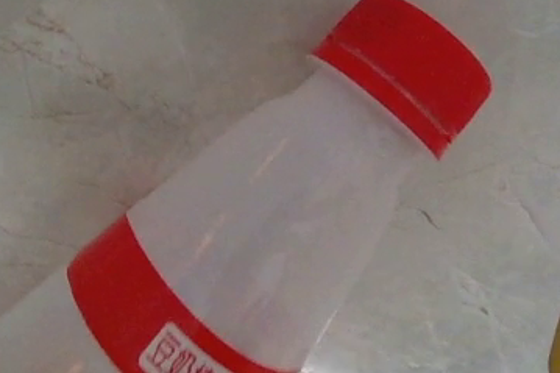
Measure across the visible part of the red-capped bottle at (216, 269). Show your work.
Physical size ≈ 4.0 cm
Edge pixels: (150, 194), (302, 366)
Size in pixels = sqrt((302 - 150)^2 + (366 - 194)^2) = 230 px
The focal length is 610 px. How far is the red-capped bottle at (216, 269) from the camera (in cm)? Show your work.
Distance from the camera = focal length * physical size / size in pixels = 610 * 4.0 / 230 = 10.6 cm
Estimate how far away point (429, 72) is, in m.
0.101
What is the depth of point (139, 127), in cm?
13.1
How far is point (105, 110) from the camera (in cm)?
13.0
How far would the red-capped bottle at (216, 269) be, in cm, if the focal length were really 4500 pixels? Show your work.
Distance from the camera = focal length * physical size / size in pixels = 4500 * 4.0 / 230 = 78.3 cm
